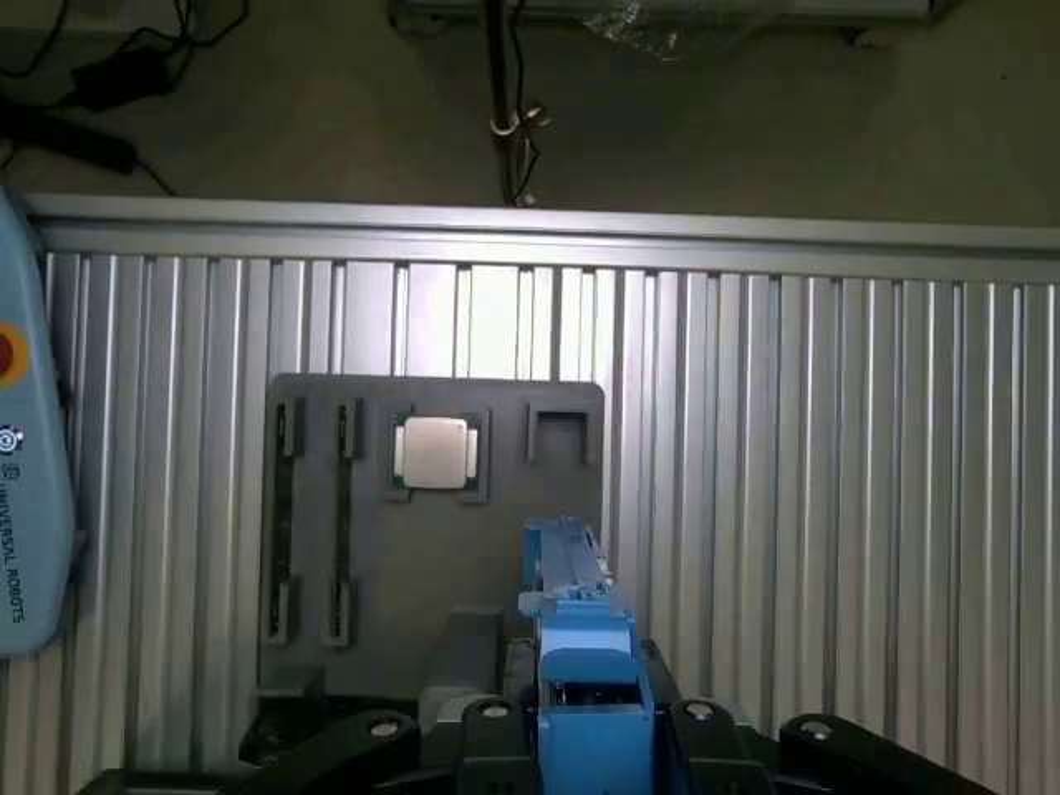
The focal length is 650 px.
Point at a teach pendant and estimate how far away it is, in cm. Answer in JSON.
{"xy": [25, 481], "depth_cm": 36.5}
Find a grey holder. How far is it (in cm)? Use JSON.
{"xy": [434, 530], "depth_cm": 39.6}
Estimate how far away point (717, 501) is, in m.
0.410
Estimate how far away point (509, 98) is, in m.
0.539
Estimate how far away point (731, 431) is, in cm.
41.2
